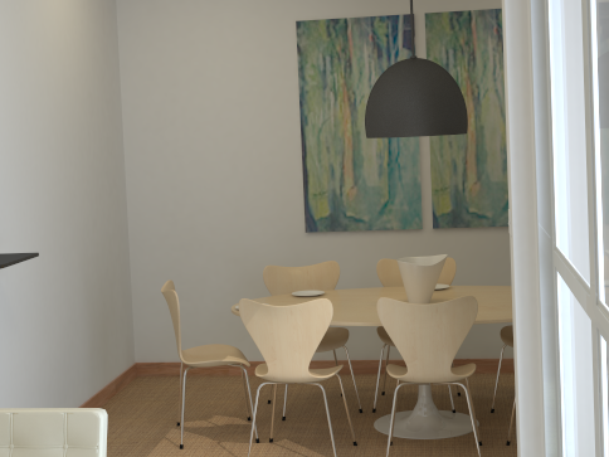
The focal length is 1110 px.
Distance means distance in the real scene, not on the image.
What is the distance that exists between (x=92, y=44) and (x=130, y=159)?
100 centimetres

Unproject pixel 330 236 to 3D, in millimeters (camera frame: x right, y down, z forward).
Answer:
(182, 52, 7975)

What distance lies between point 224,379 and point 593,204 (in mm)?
5196

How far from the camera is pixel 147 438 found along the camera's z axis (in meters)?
6.59

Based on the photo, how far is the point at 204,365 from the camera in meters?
6.39

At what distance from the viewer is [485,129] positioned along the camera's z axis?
25.4ft

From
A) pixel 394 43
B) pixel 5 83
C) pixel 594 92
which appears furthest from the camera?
pixel 394 43

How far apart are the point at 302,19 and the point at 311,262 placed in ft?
5.68

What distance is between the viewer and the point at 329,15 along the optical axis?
7816 mm

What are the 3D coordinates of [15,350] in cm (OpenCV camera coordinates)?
(-156, 66, 601)

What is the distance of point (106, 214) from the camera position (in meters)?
7.65

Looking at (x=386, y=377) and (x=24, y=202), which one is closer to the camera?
(x=24, y=202)

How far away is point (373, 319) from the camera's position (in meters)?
6.12

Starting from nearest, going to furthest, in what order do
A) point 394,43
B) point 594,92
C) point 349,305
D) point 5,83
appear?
point 594,92
point 5,83
point 349,305
point 394,43

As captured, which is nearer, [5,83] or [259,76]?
[5,83]

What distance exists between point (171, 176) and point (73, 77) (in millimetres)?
1296

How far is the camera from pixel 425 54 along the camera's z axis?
7759mm

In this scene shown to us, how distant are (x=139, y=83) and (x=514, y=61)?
4006mm

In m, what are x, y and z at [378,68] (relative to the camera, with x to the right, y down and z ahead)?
(0.51, -1.12, 7.79)

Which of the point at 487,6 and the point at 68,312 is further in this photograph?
the point at 487,6

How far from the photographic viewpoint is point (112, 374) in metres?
7.70

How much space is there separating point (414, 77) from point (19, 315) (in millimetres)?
2556

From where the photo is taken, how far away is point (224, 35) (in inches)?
312
